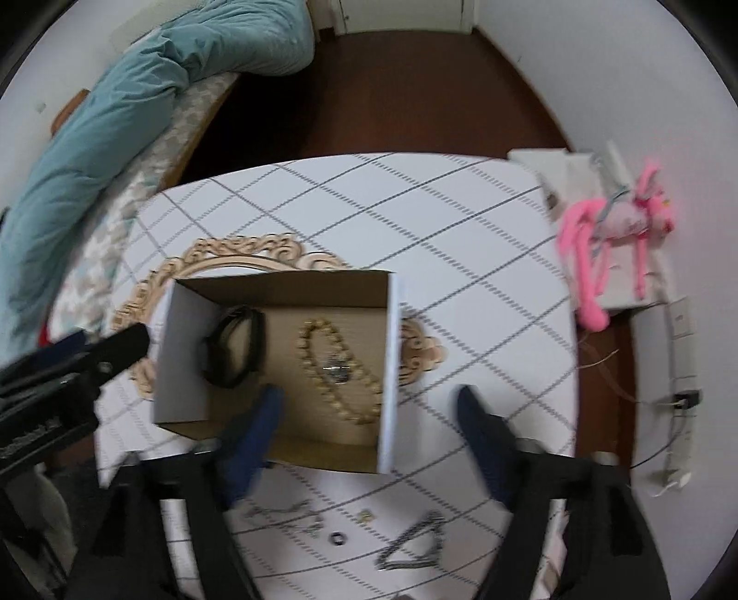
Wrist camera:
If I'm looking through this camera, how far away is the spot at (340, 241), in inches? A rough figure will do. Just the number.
10
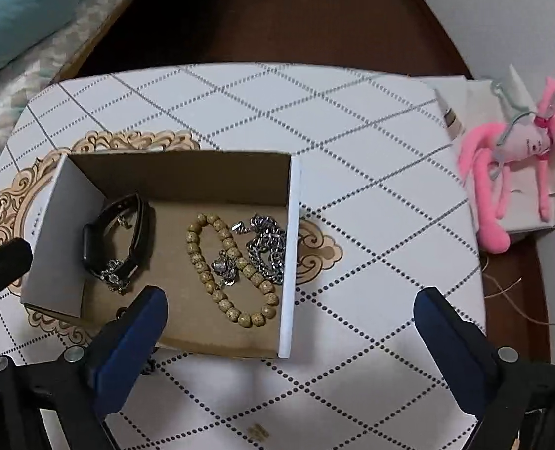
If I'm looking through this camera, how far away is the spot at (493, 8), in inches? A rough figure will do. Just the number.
23
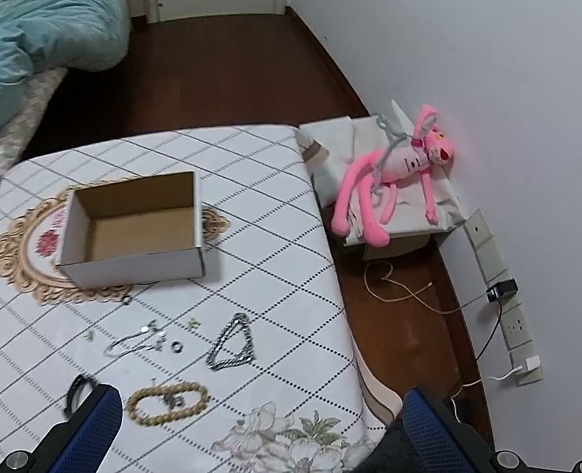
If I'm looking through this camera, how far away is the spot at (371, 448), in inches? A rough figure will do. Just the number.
13
